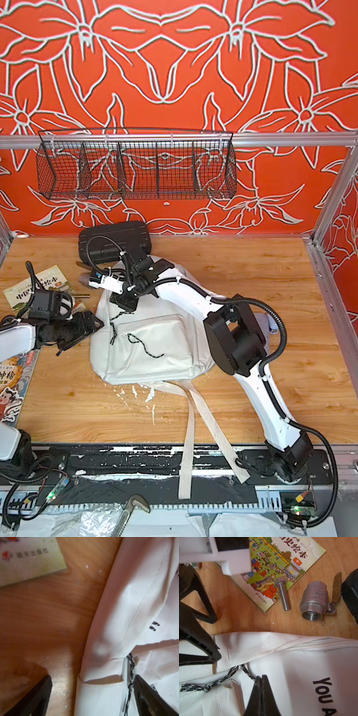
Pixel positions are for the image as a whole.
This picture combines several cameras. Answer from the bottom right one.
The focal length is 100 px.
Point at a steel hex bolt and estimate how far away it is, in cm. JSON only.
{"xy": [283, 596], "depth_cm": 20.7}
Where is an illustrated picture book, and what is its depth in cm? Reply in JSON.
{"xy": [284, 560], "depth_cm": 24.3}
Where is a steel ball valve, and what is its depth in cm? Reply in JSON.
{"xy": [313, 599], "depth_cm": 17.5}
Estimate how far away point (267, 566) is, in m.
0.233
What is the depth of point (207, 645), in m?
0.105
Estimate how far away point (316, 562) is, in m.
0.255
